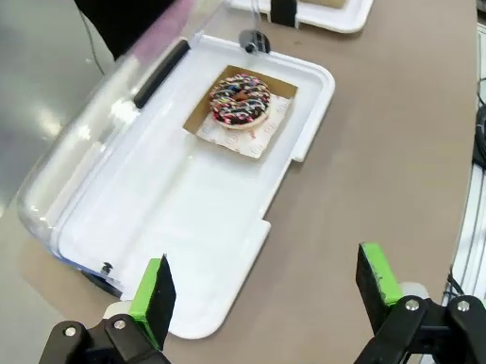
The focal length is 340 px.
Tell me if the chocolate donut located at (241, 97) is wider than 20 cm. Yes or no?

No.

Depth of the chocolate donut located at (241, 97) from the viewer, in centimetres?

51.0 cm.

